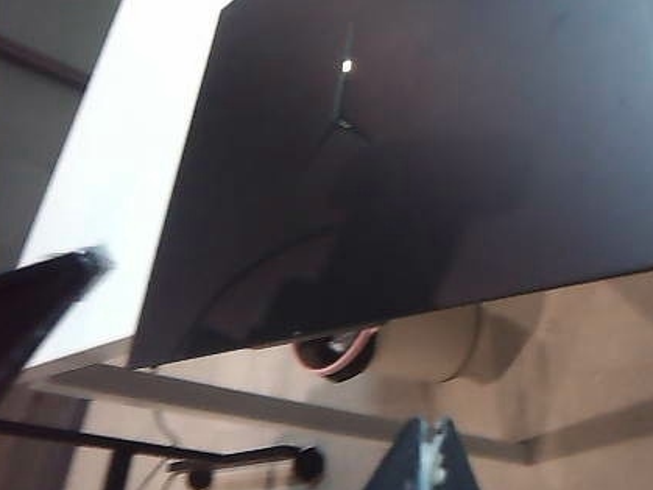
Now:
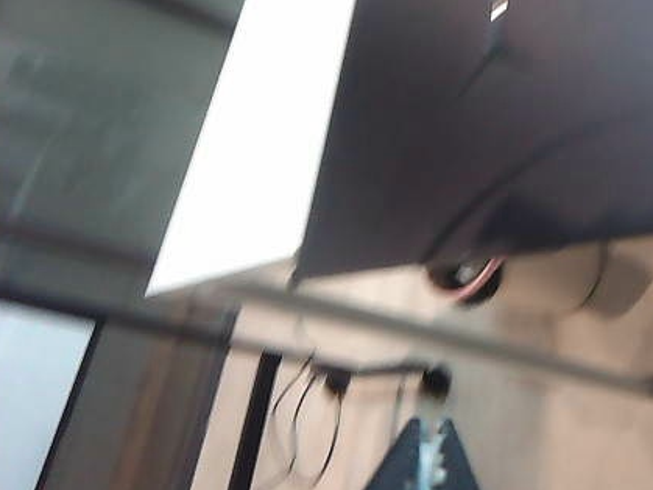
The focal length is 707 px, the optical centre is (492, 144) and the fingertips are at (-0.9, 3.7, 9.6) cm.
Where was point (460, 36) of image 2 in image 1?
[310, 101]
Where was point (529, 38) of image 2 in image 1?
[371, 106]
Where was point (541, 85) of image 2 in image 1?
[382, 152]
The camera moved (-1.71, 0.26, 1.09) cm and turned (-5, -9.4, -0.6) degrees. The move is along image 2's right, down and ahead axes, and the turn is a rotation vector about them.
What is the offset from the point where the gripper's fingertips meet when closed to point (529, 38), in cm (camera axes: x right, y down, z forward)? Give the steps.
Same point in image 1: (371, 106)
Lens distortion: small
With the camera's turn undone = (371, 106) rotated by (5, 9.4, 0.6) degrees = (488, 44)
Shift in x = 488 - 529 = -41 px
Pixels from centre = 488 - 492 = -4 px
Depth = (focal length * move right - pixels from centre * move ahead) / shift = (707 * (-1.71) - (-4) * 1.09) / (-41) = (-1208.97 - (-4.36)) / (-41) = -1204.61 / (-41) = 29.4 cm
Right of the camera = (x - centre x) * depth / focal length = (529 - 492) * 29.4 / 707 = 1.5 cm
Down from the camera = (y - centre y) * depth / focal length = (38 - 144) * 29.4 / 707 = -4.4 cm
Offset = (right, down, depth) - fingertips = (1.5, -4.4, 29.4) - (-0.9, 3.7, 9.6) = (2.4, -8.1, 19.8) cm
Between the fingers? no
